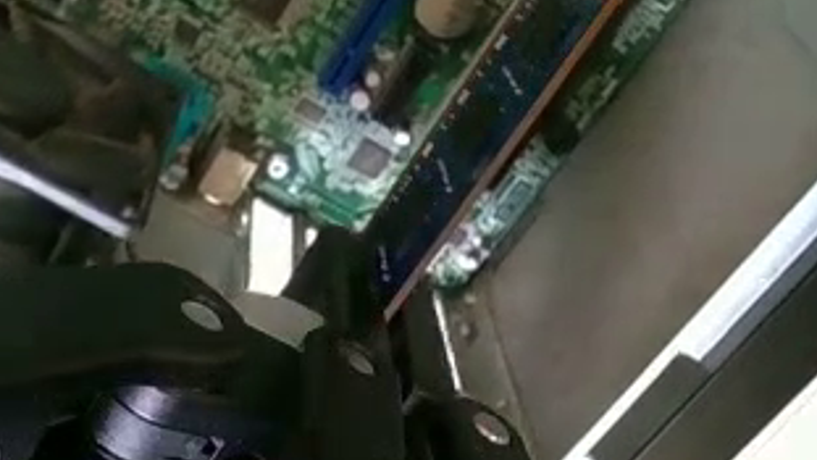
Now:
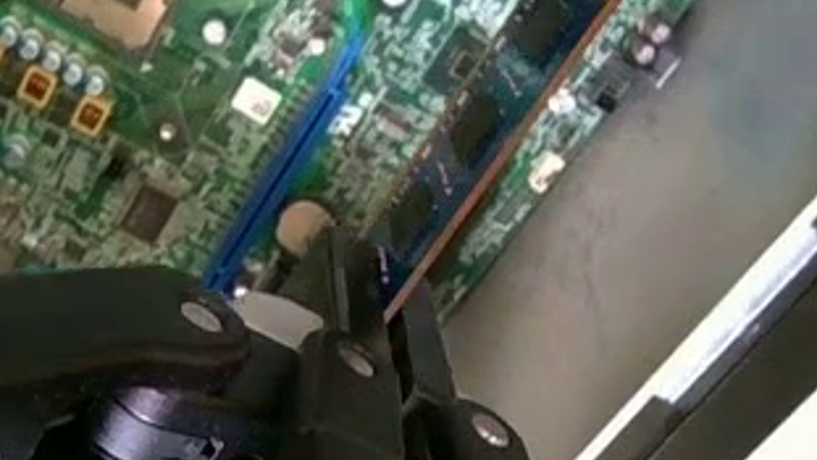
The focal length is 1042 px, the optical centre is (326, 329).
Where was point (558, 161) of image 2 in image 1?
out of view
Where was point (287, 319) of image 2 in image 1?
moved
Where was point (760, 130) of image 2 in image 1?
out of view
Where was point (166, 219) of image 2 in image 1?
out of view
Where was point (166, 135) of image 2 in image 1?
out of view
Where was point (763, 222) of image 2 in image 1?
out of view
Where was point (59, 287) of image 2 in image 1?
on the gripper
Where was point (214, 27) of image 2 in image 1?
out of view
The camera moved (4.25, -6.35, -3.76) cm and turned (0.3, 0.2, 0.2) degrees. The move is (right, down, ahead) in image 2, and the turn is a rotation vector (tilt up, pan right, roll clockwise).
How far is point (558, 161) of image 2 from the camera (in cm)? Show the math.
Same point in image 1: out of view, so can't triangulate
Estimated depth ≈ 34.4 cm
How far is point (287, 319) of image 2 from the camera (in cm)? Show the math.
Same point in image 1: it moved, so can't triangulate
Estimated depth ≈ 13.3 cm
